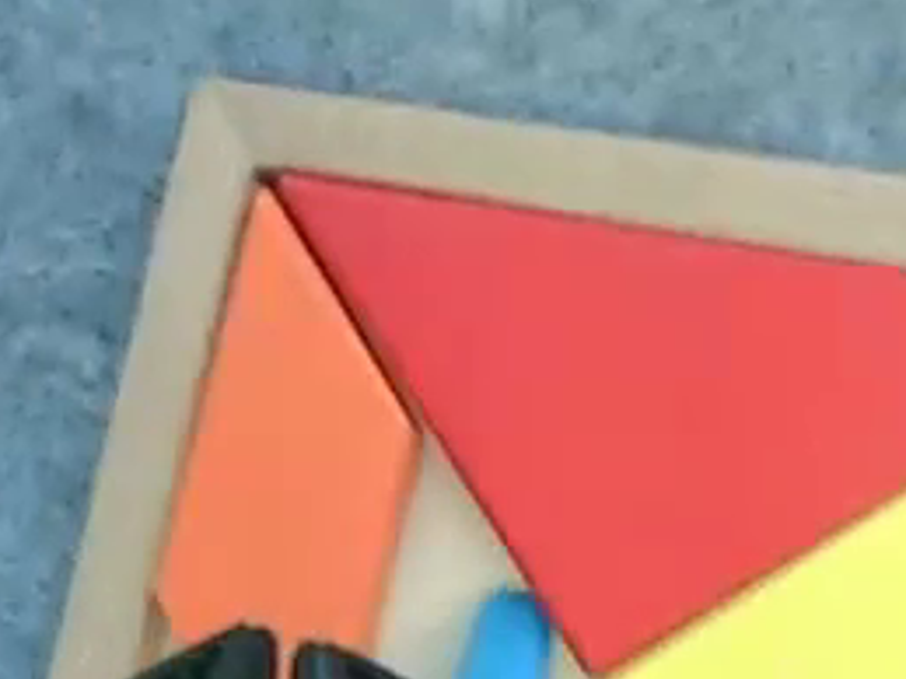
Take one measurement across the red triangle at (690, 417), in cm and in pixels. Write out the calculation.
Physical span ≈ 4.3 cm
Endpoints: (653, 644), (720, 243)
Apparent span = √((720 − 653)² + (644 − 243)²) = 407 px
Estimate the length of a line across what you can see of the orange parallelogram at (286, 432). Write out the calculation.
Physical span ≈ 2.7 cm
Endpoints: (193, 410), (414, 463)
Apparent span = √((414 − 193)² + (463 − 410)²) = 227 px
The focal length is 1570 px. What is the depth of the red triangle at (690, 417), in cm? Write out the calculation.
Distance from the camera = focal length × physical span / apparent span = 1570 × 4.3 / 407 = 16.6 cm
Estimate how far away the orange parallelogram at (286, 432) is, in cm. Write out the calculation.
Distance from the camera = focal length × physical span / apparent span = 1570 × 2.7 / 227 = 18.7 cm
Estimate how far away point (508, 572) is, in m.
0.175
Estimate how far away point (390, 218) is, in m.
0.177
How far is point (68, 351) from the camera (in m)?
0.196
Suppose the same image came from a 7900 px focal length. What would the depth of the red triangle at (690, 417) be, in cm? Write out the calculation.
Distance from the camera = focal length × physical span / apparent span = 7900 × 4.3 / 407 = 83.5 cm
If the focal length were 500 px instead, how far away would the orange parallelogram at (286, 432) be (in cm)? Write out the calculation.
Distance from the camera = focal length × physical span / apparent span = 500 × 2.7 / 227 = 5.9 cm
